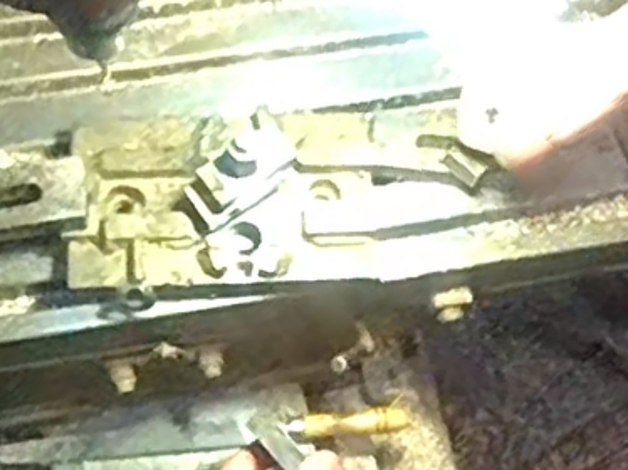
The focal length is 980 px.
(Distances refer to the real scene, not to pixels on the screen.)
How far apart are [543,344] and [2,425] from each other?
982 mm

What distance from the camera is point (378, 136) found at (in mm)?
622

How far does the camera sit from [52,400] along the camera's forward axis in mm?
717

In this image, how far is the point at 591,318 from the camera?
1482mm

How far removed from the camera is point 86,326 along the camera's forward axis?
57.0 centimetres

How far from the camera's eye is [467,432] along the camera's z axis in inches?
58.46

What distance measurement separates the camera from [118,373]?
62.7 centimetres

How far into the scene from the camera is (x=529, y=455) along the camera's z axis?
1481 millimetres

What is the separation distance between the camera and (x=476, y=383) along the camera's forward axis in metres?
1.506

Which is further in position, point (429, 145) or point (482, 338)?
point (482, 338)

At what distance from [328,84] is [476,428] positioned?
0.946 meters

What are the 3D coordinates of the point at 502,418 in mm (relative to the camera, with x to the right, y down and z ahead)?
(287, 279, 1486)

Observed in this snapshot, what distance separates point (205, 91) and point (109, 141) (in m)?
0.092

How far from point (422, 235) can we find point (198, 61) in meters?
0.189

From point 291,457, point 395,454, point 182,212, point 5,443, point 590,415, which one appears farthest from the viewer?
point 590,415

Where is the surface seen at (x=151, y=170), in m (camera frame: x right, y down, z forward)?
(-0.096, -0.038, 0.581)

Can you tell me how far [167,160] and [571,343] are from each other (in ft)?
3.448

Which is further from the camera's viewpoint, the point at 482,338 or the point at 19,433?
the point at 482,338

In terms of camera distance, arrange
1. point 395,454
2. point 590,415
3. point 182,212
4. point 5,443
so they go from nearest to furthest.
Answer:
point 182,212
point 5,443
point 395,454
point 590,415

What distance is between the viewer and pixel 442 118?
2.080 feet

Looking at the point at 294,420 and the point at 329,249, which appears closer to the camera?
the point at 329,249

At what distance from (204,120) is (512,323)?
99.7 cm

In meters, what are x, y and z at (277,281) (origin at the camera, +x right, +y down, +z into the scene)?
(-0.021, 0.027, 0.569)
